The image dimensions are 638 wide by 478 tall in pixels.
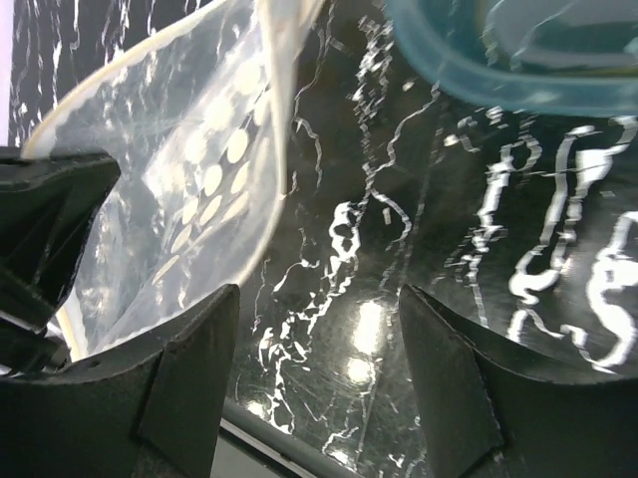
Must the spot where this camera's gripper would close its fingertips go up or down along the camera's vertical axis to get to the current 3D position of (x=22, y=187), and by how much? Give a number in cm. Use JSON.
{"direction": "up", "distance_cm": 4.0}

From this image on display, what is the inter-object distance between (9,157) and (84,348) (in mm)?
388

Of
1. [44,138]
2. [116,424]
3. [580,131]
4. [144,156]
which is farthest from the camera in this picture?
[144,156]

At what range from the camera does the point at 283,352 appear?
0.328 m

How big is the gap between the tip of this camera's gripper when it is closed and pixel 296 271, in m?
0.169

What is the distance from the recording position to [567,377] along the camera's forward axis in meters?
0.063

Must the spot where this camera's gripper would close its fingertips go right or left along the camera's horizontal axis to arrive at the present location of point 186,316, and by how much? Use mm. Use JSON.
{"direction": "left", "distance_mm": 37}

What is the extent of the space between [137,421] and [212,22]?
1.195 feet

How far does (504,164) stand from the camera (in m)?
0.238

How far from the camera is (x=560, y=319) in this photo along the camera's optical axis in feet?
0.747

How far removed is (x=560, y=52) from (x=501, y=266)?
128mm

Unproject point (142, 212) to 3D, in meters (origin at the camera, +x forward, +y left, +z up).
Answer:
(0.407, 0.189, 0.032)

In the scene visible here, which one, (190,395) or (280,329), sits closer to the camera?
(190,395)

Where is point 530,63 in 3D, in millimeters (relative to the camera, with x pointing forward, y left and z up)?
(227, -122, 106)

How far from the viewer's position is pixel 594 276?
21.8 cm

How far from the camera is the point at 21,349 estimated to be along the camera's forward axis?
0.448ft

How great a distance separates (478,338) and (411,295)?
40 mm

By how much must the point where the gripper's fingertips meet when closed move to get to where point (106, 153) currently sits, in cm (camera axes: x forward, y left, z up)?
(4.6, 10.8, 6.5)

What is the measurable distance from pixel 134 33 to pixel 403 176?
1.078 ft

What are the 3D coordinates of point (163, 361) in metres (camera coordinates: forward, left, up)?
(0.080, 0.033, -0.025)

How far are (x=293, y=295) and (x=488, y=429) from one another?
25.5cm

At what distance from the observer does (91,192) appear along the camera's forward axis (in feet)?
0.610

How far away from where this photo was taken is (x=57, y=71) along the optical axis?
470 mm

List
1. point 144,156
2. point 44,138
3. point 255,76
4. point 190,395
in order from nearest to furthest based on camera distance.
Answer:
1. point 190,395
2. point 44,138
3. point 255,76
4. point 144,156

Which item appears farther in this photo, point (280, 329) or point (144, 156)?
point (144, 156)

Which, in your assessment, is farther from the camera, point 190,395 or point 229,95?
point 229,95

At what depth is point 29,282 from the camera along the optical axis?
0.509ft
